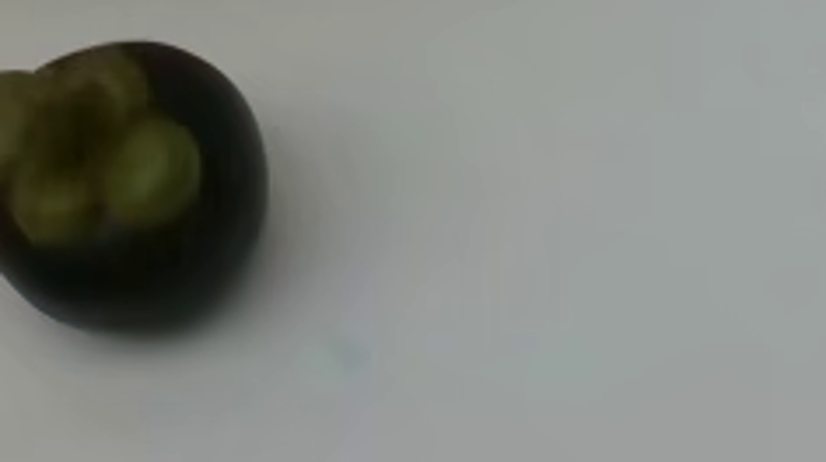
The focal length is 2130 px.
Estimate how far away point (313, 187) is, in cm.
48.0
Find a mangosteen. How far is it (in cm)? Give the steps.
Location: (117, 169)
Edges: (83, 50), (161, 330)
Size in the image = sqrt((161 - 83)^2 + (330 - 50)^2) = 291 px
Physical size ≈ 5.9 cm
Depth = focal length * physical size / size in the image = 2130 * 5.9 / 291 = 43.2 cm
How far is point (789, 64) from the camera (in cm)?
48.6
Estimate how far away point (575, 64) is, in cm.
49.4
